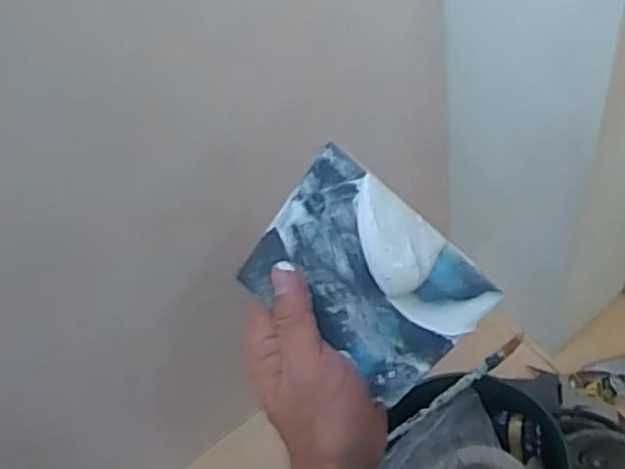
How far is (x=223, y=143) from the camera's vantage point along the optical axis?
22.49 inches

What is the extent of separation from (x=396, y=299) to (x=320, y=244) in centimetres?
5.7

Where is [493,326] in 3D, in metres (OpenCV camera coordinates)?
(0.227, 0.116, 0.810)

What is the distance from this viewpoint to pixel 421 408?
1.843ft

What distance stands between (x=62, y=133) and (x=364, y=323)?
8.31 inches

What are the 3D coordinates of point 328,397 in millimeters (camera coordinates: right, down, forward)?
(12, 88, 374)

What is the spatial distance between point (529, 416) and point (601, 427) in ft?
0.46

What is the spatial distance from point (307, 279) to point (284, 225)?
35 millimetres

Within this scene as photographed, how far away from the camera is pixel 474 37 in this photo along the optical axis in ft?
2.00

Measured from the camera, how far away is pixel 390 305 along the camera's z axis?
407mm

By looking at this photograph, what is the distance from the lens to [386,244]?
1.307ft

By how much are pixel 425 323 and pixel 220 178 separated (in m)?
0.26

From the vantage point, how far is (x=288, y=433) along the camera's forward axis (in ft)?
1.26

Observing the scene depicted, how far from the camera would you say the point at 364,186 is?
0.41 metres

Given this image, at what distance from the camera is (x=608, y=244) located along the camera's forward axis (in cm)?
70.1

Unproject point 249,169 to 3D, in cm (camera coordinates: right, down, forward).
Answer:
(-5.1, -5.8, 61.2)

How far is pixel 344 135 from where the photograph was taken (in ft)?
1.99

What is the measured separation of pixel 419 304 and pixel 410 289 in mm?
17
